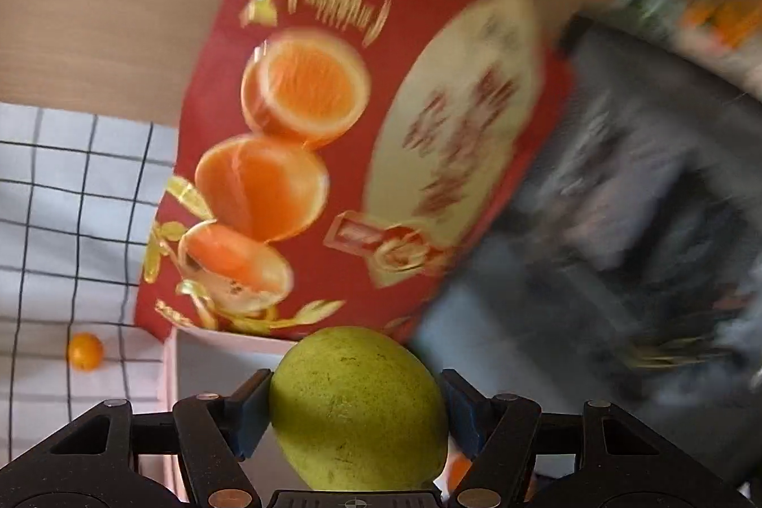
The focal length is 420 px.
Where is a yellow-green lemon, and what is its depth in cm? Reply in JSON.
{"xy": [359, 411], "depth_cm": 10.9}
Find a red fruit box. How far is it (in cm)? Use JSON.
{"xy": [331, 139], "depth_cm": 26.0}
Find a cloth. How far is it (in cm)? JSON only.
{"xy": [14, 195], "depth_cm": 26.1}
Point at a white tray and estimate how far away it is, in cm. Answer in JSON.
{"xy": [218, 354], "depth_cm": 29.7}
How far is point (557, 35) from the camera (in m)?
0.322
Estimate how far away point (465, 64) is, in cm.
25.9
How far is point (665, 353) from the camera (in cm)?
27.4
